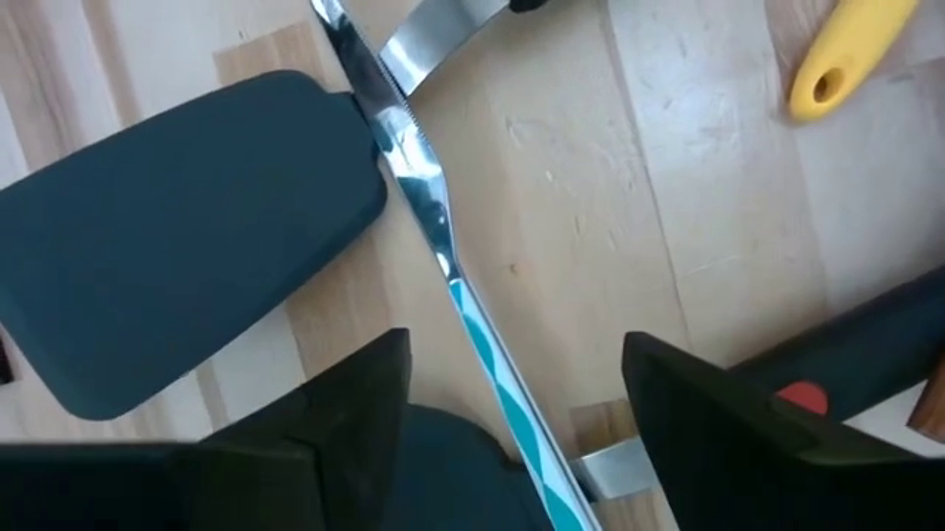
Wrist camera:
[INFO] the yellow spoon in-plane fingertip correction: 9.7 centimeters right, 7.2 centimeters up
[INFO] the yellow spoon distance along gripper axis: 5.1 centimeters
